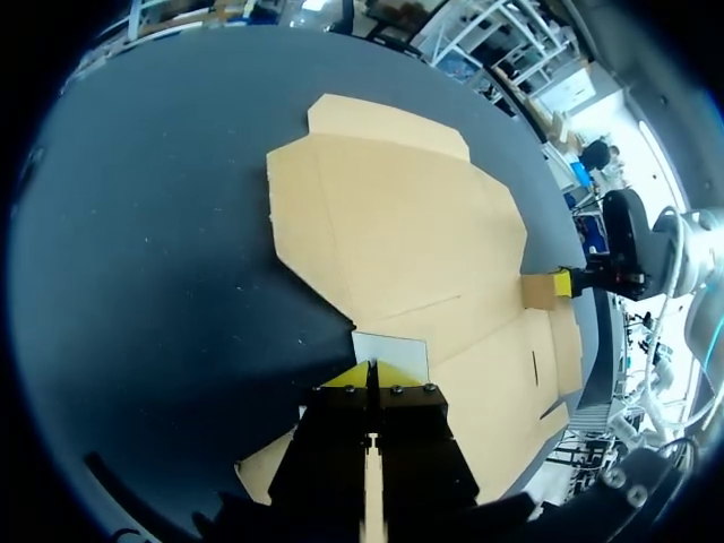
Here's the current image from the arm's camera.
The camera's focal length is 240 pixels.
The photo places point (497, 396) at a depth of 168 mm.
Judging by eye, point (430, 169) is 196 mm from the camera.
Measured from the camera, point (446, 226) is 182 mm away.
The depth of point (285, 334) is 111 mm.
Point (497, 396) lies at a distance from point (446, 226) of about 153 mm.
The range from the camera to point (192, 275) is 95 mm.
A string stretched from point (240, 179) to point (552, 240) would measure 439 mm.
